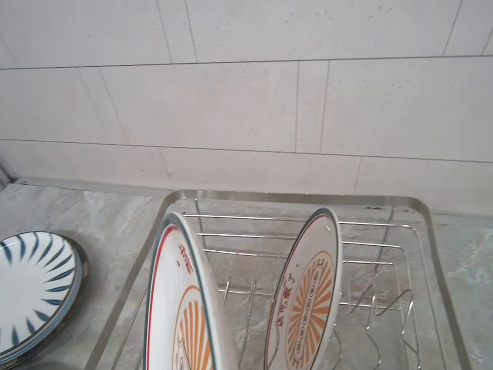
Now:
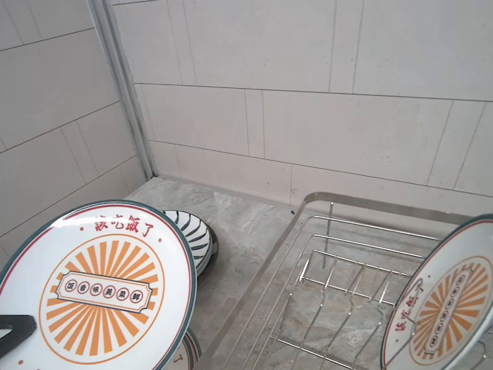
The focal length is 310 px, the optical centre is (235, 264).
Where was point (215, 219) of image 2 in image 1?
[87, 227]
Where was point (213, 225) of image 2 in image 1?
[84, 237]
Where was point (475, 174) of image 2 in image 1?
[336, 136]
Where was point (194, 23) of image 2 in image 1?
out of view
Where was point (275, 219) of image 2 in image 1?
[154, 214]
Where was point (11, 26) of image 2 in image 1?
out of view
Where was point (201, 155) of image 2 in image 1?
[58, 149]
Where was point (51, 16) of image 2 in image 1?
out of view
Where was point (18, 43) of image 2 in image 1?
out of view
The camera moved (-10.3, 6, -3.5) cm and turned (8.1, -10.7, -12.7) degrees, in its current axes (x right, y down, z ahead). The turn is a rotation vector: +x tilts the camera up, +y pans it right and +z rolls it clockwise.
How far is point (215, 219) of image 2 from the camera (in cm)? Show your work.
Same point in image 1: (87, 227)
Lens distortion: small
With the camera's turn undone = (87, 227) rotated by (-8.1, 10.7, 12.7) degrees = (160, 249)
Disparity in x = 160 - 215 = -55 px
Pixels from centre = 160 - 235 = -75 px
Depth = (focal length * move right - pixels from centre * move ahead) / disparity = (310 * (-10.3) - (-75) * (-3.5)) / (-55) = (-3193 - 262.5) / (-55) = -3455.5 / (-55) = 62.8 cm
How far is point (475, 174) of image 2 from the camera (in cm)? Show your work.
Same point in image 1: (336, 136)
Lens distortion: small, but non-square pixels can throw off triangulation
Depth by eye: about 46.0 cm
